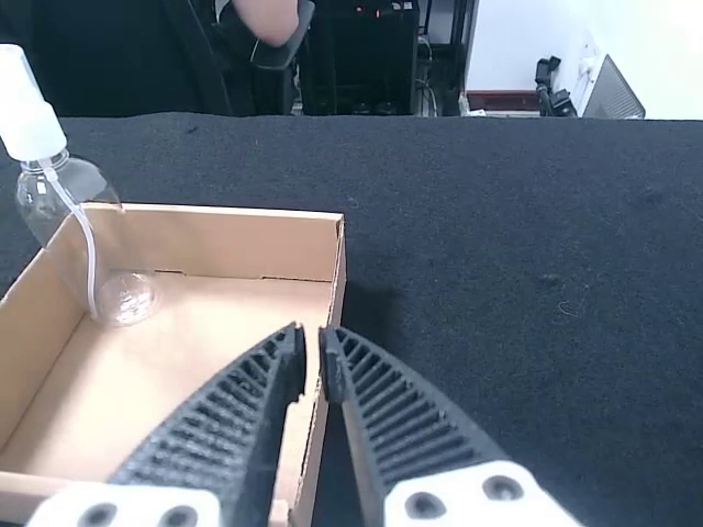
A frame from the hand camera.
1. Distance of the surface at [169, 472] relative to the surface at [288, 378] in centimeters?
3.8
2. please estimate depth for the surface at [288, 378]
(Unit: centimeters)
11.9
3. From the camera, how far is the surface at [124, 254] in centimeters?
26.1
4. Checking: how far is the surface at [169, 472] from my camera right now in centimeters?
8.6
5. What's the z-distance of the surface at [456, 385] from the camera in centimeters?
23.8
6. Is the surface at [626, 60] less than 60 cm away from where the picture was taken? Yes or no?
No.
